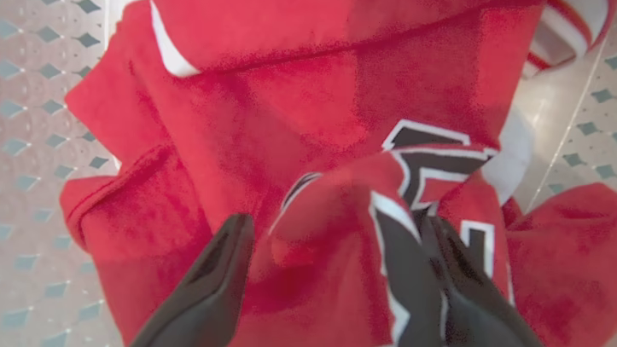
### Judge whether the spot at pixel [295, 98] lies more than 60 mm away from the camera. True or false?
True.

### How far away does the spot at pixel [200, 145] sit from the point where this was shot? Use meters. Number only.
0.139

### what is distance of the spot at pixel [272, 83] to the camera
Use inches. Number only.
5.5

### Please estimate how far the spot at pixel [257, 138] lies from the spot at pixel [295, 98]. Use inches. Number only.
0.7

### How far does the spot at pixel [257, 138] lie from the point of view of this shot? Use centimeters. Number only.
14.1

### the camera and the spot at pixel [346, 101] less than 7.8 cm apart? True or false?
False.

